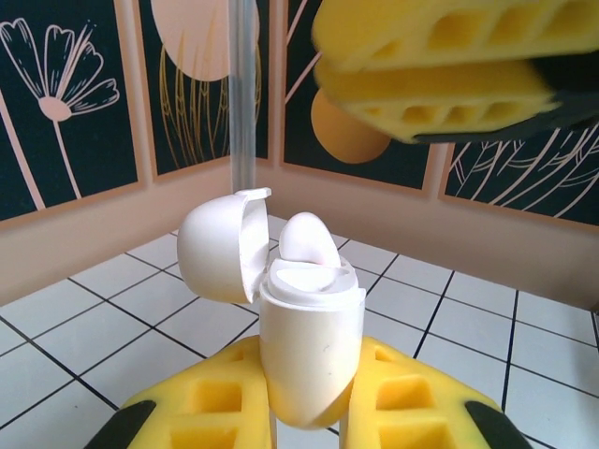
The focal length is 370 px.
For this image, determine the depth of the surface at 123,74. No need to be exact. Reply in plain English. The distance from the camera to the surface at 123,74 comes out to 582 mm.
depth of the surface at 97,204
No need to be exact. Reply in plain English. The distance from the camera to the surface at 97,204 comes out to 599 mm.
Can you tell how far the surface at 425,210 is from the camera? No need to be exact. Reply in plain English. Looking through the camera, the surface at 425,210 is about 706 mm away.
In this picture, how far from the camera is the surface at 336,395? No need to be exact. Reply in plain English. Relative to the camera, the surface at 336,395 sits at a depth of 70 mm.
Who's farther from the camera here, the surface at 121,257 or the surface at 261,117? Reply in plain English. In this photo, of the surface at 121,257 and the surface at 261,117, the more distant one is the surface at 261,117.
Estimate how far from the lens the surface at 296,312 is. No need to be exact. Reply in plain English. The depth of the surface at 296,312 is 66 mm.
